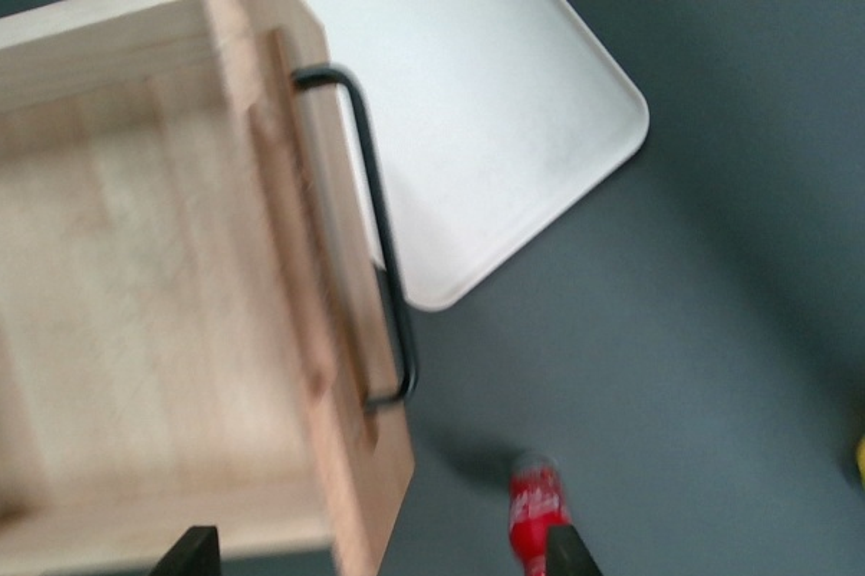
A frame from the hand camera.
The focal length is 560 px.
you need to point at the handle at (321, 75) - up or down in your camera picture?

up

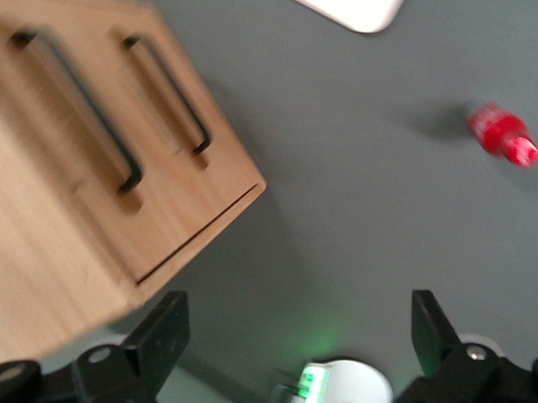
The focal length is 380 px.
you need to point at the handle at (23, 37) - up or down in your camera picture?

up

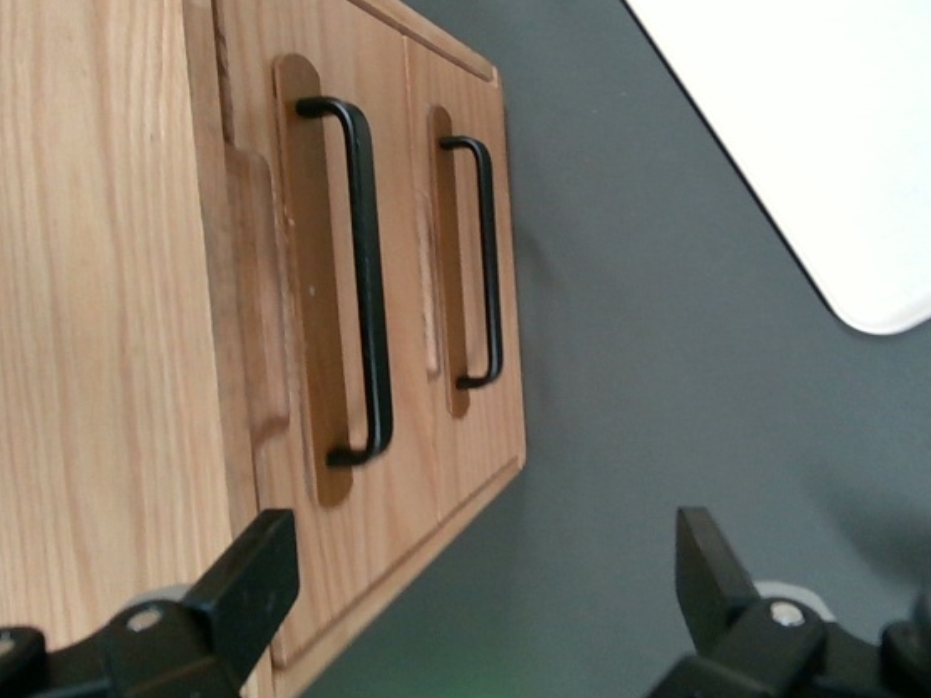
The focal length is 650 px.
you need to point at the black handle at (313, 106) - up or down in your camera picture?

up

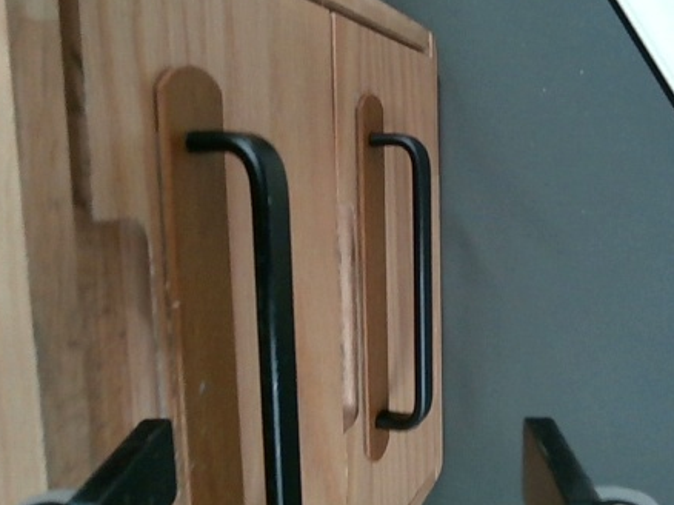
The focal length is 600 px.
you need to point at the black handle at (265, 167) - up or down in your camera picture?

up

